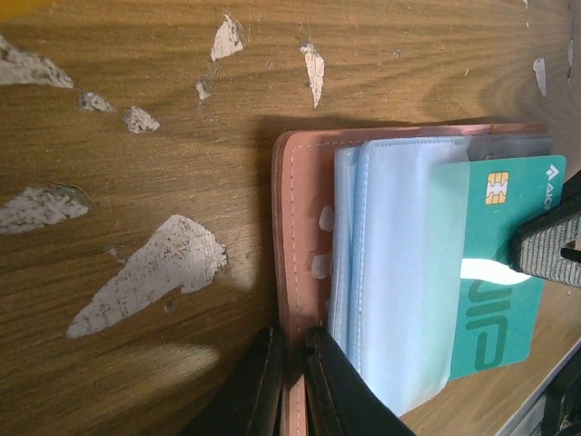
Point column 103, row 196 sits 3 in from the camera.
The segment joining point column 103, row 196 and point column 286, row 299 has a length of 2 in.
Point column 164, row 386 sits 3 in from the camera.
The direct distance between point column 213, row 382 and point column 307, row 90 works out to 3 in.
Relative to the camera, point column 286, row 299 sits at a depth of 4 in.
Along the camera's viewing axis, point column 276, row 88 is 3 in out.
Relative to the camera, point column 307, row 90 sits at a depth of 4 in.
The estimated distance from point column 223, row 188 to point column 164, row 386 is 2 in.
